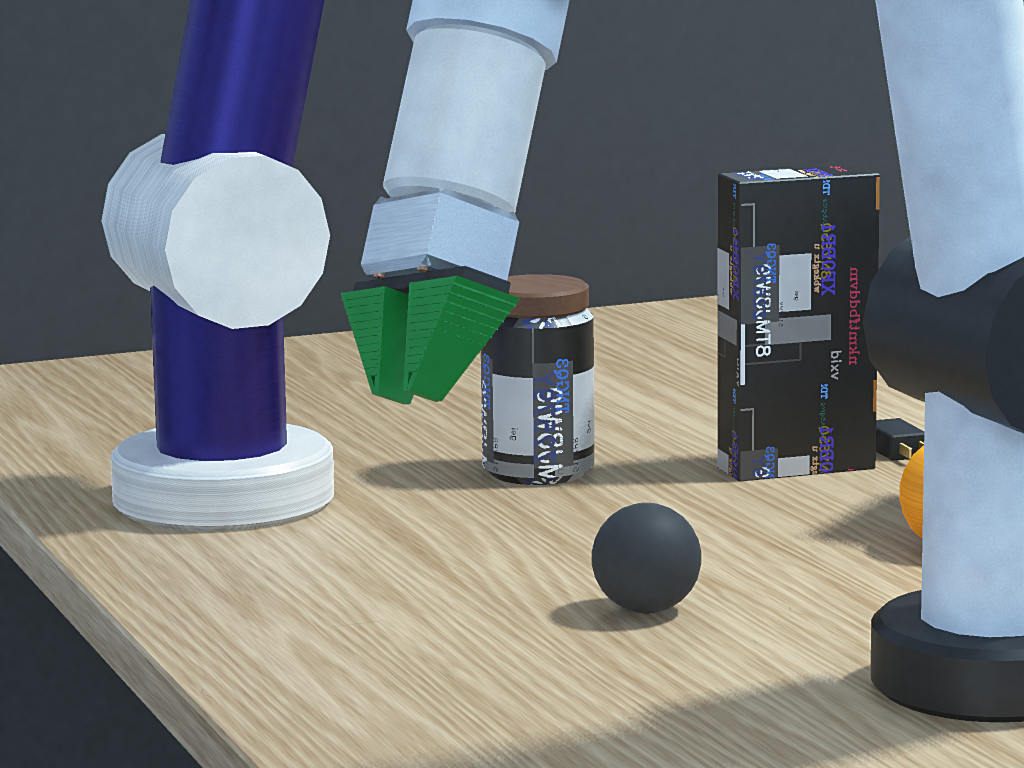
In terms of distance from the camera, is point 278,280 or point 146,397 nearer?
point 278,280

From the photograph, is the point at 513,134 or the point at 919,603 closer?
the point at 513,134

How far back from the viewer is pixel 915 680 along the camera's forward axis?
1.427 meters

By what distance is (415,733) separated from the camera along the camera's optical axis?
141.5cm

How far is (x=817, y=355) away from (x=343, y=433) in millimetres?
323

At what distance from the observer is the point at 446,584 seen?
1.644m

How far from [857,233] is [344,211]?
1.768ft

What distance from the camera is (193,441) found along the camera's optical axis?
1767 millimetres

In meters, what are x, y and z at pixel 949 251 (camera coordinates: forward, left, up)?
(1.390, -0.197, 0.060)

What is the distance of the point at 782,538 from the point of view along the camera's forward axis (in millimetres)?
1722

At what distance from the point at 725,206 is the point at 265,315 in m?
0.287

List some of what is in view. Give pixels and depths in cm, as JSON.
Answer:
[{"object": "box", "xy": [796, 321], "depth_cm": 183.0}, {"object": "ball", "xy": [646, 557], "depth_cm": 155.9}]

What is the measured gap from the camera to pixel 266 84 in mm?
1731

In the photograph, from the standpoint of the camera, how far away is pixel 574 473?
6.040 feet

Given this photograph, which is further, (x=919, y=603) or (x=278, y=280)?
(x=278, y=280)

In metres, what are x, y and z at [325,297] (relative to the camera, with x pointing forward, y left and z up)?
(2.264, 0.137, 0.064)

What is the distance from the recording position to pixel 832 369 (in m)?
1.844

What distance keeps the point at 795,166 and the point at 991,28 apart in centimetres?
103.7
